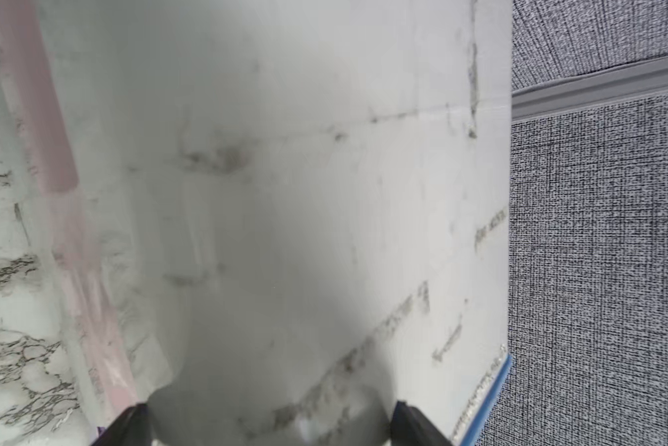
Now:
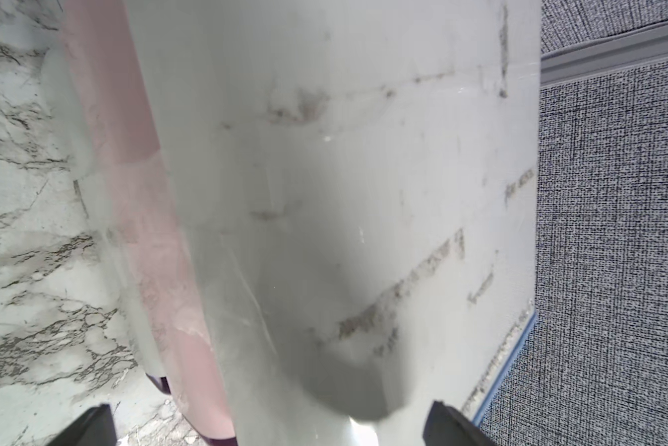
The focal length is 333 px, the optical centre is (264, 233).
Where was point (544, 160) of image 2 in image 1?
[521, 192]
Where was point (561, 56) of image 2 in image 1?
[535, 92]
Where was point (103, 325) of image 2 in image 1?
[45, 359]
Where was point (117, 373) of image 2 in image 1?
[59, 414]
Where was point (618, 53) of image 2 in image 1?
[588, 91]
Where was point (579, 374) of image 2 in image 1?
[562, 411]
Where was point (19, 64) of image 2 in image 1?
out of view
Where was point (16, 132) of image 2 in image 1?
out of view
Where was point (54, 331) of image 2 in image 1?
out of view
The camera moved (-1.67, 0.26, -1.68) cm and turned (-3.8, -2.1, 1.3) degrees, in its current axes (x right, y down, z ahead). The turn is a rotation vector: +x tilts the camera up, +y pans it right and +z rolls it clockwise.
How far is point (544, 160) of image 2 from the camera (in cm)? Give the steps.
Match in image 1: (521, 192)
Lens distortion: small
Without the rotation = (521, 192) rotated by (3.8, 2.1, -1.3) degrees = (543, 162)
Disparity in y = 162 - 160 = 2 px, too small to triangulate
Estimated depth ≈ 56.8 cm
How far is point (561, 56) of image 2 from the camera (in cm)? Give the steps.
Match in image 1: (535, 92)
Lens distortion: small, but non-square pixels can throw off triangulation
Estimated depth ≈ 53.0 cm
